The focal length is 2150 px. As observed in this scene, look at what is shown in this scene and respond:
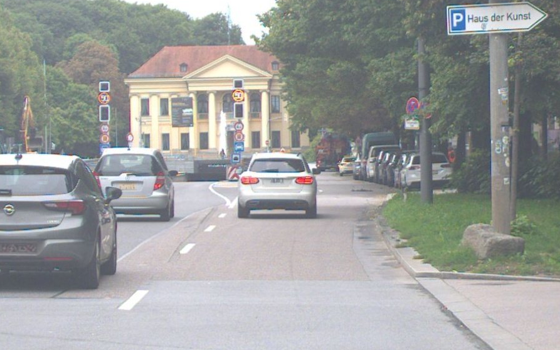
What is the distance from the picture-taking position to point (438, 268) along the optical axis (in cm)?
2672

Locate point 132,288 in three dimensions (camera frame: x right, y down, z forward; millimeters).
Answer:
(-1680, 1283, 24388)

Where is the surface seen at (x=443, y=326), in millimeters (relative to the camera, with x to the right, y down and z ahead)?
(1452, 1336, 19042)

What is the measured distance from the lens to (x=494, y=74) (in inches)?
1396

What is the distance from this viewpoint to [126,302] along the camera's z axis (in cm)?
2204

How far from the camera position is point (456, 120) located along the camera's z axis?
40.2 m

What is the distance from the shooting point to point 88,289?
24191 mm

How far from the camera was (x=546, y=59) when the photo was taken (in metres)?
29.5

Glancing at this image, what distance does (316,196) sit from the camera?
47050 mm

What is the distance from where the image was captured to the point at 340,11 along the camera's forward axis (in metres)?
52.3

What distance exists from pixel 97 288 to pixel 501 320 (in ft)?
16.3

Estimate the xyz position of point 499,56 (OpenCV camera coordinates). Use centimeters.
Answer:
(361, -194, 3527)

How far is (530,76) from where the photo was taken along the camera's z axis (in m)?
33.9
